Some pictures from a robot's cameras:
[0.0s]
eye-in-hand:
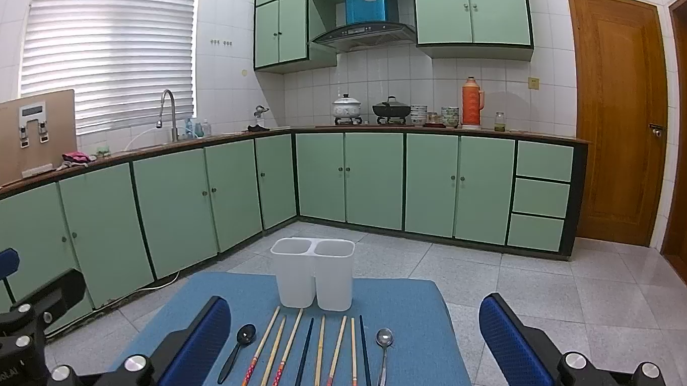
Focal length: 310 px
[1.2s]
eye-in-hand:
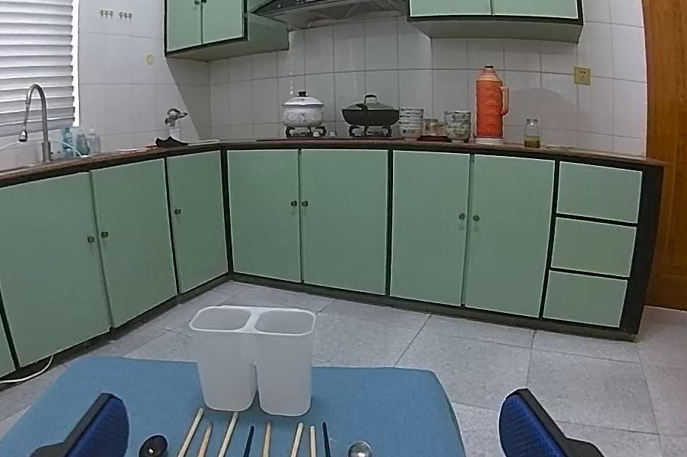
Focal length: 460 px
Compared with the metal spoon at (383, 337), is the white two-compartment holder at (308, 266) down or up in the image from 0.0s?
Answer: Up.
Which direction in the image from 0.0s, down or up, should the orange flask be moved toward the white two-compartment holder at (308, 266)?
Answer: Down.
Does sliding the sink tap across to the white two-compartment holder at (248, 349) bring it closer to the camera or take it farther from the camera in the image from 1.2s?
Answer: Closer.
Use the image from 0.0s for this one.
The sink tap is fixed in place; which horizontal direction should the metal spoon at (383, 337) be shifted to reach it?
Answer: Left.
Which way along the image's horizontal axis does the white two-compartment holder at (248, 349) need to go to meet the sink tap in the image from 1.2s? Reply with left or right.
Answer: Left.
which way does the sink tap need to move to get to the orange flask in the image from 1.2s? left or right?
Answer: Right.
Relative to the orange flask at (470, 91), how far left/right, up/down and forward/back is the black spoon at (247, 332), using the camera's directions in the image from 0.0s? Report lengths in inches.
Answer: Left by 36.0 in, down by 37.3 in, back by 50.6 in.
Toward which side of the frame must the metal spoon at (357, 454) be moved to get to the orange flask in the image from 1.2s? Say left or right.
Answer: Right.
